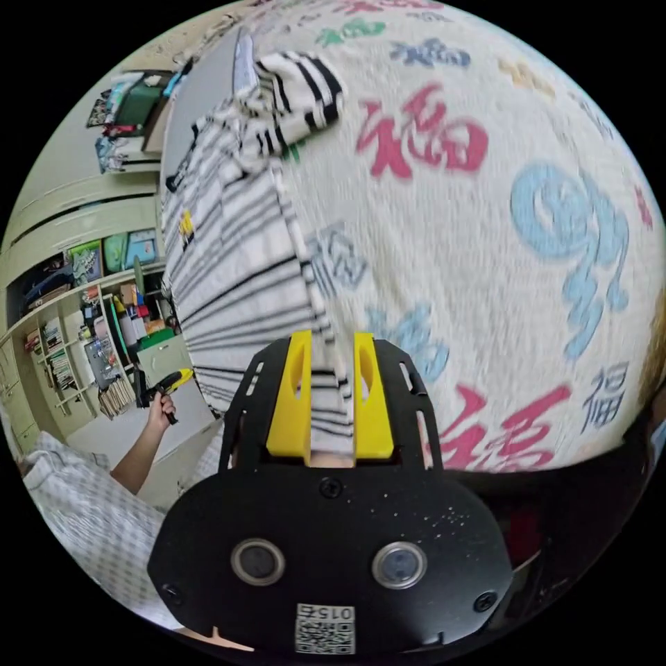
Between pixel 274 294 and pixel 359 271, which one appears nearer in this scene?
pixel 359 271

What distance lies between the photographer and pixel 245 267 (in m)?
0.271

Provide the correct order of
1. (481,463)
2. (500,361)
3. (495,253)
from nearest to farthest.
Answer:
(495,253)
(500,361)
(481,463)

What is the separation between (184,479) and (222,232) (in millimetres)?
2957

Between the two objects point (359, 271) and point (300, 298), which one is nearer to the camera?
point (359, 271)

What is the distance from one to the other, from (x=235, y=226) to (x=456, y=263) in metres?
0.306

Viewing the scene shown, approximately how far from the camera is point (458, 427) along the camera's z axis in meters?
0.198

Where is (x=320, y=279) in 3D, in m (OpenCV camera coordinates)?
(-0.018, -0.071, 0.224)

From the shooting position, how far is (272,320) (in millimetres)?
278

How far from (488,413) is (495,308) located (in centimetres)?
12.5

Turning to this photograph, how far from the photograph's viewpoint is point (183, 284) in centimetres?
43.6

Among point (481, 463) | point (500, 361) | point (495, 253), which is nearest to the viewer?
point (495, 253)

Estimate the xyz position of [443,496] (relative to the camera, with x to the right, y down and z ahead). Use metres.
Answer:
(0.031, 0.045, 0.041)

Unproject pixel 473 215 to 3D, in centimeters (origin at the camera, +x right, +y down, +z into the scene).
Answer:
(11.8, -10.6, 12.2)

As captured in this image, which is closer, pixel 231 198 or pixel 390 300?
pixel 390 300

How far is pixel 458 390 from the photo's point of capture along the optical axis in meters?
0.186

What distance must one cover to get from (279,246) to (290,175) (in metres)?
0.099

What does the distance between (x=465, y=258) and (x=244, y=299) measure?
305 millimetres

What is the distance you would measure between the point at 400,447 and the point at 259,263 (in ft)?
0.908

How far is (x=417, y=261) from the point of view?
16.5cm

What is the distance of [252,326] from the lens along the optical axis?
12.06 inches

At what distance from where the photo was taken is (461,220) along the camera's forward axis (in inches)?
5.09

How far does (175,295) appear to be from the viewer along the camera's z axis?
0.507 m
